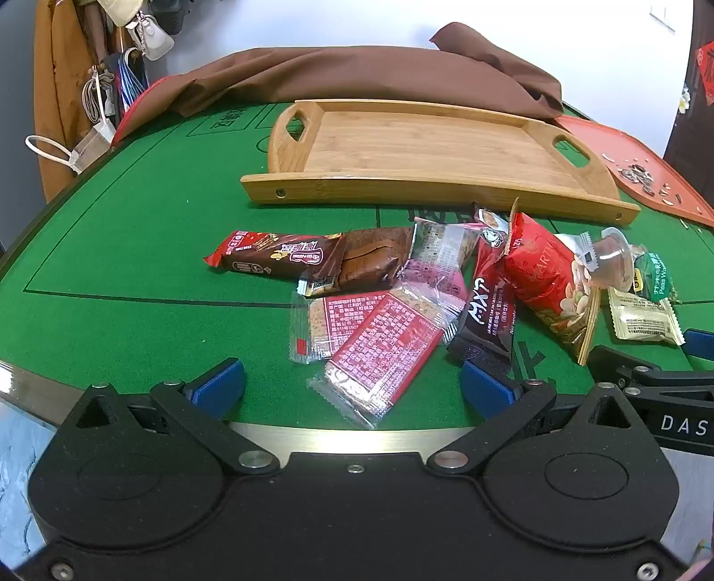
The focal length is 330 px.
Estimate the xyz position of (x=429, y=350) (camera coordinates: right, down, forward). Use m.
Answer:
(0.036, 0.033, 0.157)

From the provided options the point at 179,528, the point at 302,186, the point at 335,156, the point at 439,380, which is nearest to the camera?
the point at 179,528

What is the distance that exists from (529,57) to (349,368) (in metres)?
1.210

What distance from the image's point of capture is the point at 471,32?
612 millimetres

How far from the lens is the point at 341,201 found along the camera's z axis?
0.861 ft

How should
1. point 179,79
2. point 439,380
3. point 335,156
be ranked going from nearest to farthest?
point 439,380 < point 335,156 < point 179,79

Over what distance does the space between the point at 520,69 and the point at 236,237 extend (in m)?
0.734

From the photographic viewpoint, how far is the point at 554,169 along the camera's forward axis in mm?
323

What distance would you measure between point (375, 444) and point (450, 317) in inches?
3.04

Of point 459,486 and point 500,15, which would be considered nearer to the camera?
point 459,486

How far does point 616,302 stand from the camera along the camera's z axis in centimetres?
17.5

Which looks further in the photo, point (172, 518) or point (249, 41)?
point (249, 41)

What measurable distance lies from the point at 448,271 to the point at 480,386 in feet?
0.258

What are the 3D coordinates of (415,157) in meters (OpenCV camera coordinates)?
(0.060, -0.126, 0.316)

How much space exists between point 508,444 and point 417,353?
0.091 metres

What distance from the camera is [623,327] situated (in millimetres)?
165

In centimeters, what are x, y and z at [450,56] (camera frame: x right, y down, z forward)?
(20.0, -47.6, 56.4)

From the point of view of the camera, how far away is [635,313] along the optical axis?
6.64 inches

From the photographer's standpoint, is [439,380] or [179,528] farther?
[439,380]

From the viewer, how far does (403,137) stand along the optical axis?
1.162ft

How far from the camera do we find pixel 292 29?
0.825 m

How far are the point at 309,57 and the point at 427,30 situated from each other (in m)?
0.614

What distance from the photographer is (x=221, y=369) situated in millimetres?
124
